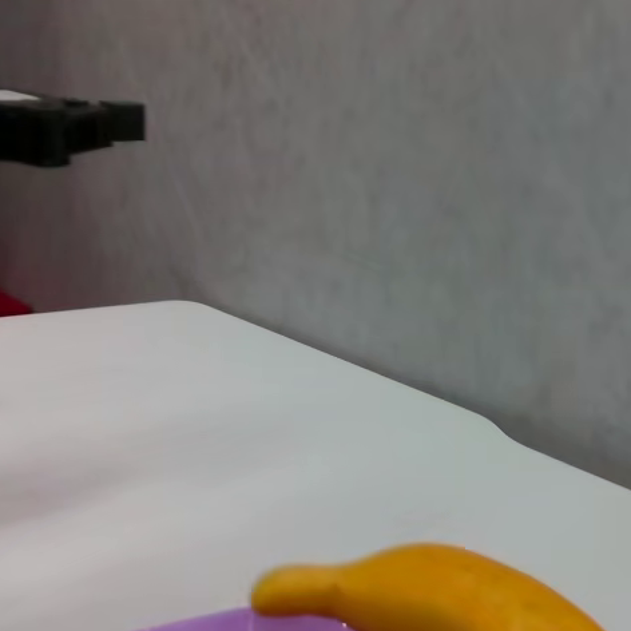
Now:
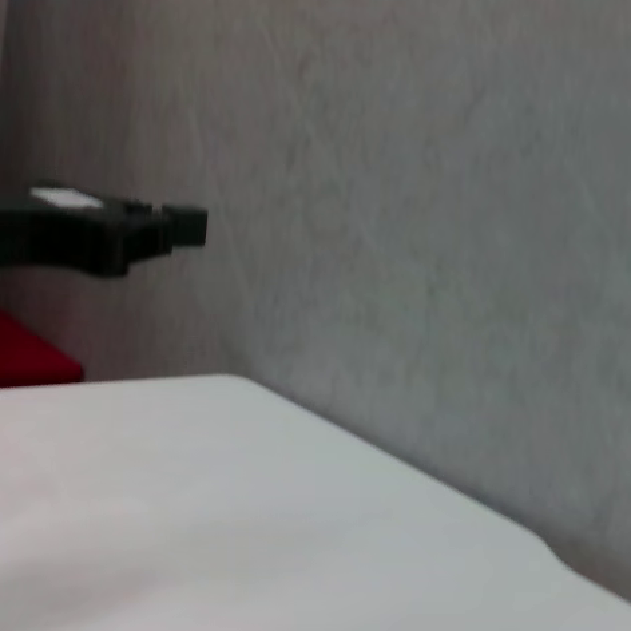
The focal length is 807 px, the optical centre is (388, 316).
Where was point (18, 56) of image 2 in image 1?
out of view
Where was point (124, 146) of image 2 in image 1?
[54, 78]
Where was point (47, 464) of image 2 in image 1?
[8, 384]
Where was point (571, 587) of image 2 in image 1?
[519, 459]
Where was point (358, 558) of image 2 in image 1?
[320, 447]
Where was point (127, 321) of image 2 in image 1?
[73, 258]
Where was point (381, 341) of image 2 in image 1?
[329, 253]
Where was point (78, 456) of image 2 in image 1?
[38, 376]
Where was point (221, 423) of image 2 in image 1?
[177, 341]
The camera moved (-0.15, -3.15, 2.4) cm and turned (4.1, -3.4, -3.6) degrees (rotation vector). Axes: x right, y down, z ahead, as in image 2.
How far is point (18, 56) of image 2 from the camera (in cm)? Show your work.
Same point in image 1: out of view, so can't triangulate
Depth by eye ≈ 139.1 cm
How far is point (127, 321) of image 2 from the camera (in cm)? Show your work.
Same point in image 1: (73, 258)
Lens distortion: small
Without the rotation = (73, 258) rotated by (-4.1, 3.4, 3.6) degrees = (130, 299)
Shift in y = 299 − 321 = -22 px
Pixels from centre = 299 − 316 = -17 px
Depth = (focal length × move down − pixels from centre × move ahead) / shift = (807 × (-3.15) − (-17) × 2.4) / (-22) = (-2542.05 − (-40.8)) / (-22) = -2501.25 / (-22) = 113.7 cm
